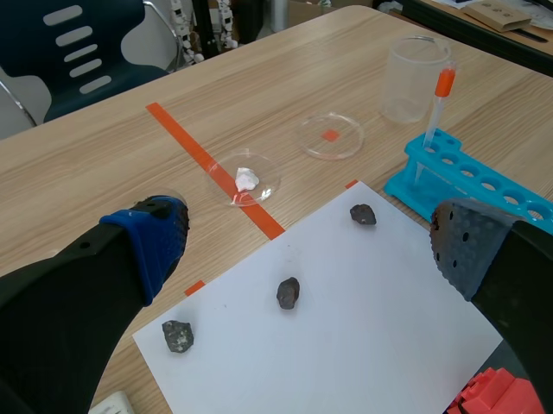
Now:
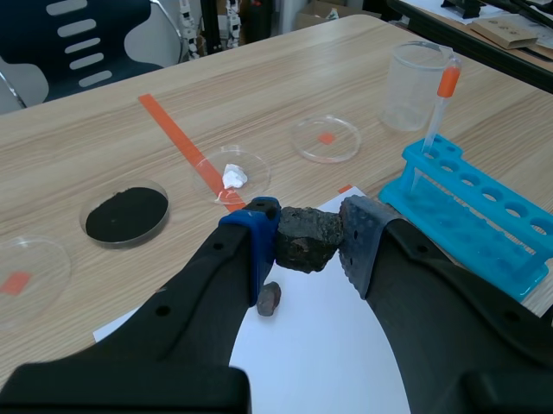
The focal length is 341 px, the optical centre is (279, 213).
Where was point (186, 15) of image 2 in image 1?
[178, 12]
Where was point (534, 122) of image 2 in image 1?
[530, 105]
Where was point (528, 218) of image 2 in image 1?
[525, 204]
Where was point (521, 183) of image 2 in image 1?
[519, 167]
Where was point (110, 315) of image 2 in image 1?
[145, 316]
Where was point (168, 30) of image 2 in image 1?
[161, 29]
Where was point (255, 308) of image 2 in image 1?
[276, 302]
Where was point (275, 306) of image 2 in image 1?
[295, 299]
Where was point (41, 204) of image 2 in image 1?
[69, 218]
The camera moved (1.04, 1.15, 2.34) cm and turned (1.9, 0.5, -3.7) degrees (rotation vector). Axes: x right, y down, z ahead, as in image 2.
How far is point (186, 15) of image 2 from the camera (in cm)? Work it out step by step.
In image 1: (178, 12)
Lens distortion: small
Corrected for the turn = (178, 12) rotated by (-1.9, -0.5, 3.7) degrees = (189, 20)
Disparity in y = 20 - 15 = 5 px, too small to triangulate
Depth ~ 171.5 cm
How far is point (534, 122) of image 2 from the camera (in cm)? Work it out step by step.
In image 1: (530, 105)
Lens distortion: small
Corrected for the turn = (530, 105) rotated by (-1.9, -0.5, 3.7) degrees = (529, 134)
Disparity in y = 134 - 122 = 12 px
Pixels from centre = 134 - 213 = -79 px
Depth = (focal length * move down - pixels from centre * move ahead) / disparity = (341 * 1.15 - (-79) * 2.34) / 12 = (392.15 - (-184.86)) / 12 = 577.01 / 12 = 48.1 cm
